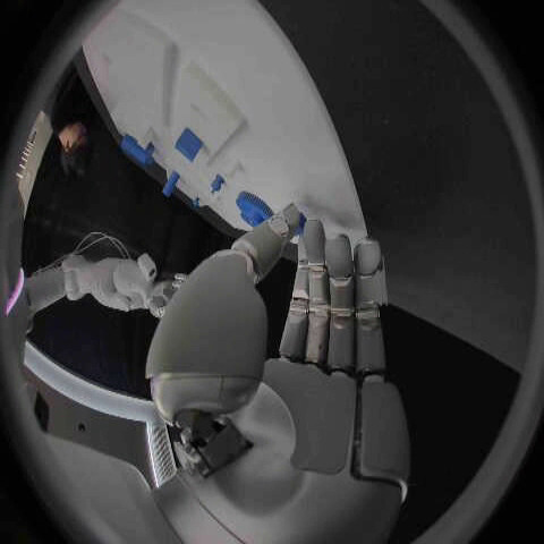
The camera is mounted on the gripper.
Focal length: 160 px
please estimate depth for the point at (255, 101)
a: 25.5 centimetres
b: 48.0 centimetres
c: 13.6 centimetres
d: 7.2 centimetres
d
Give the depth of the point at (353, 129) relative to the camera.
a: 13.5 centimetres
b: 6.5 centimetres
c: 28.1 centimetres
b
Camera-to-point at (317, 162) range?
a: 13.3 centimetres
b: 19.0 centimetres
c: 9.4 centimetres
c
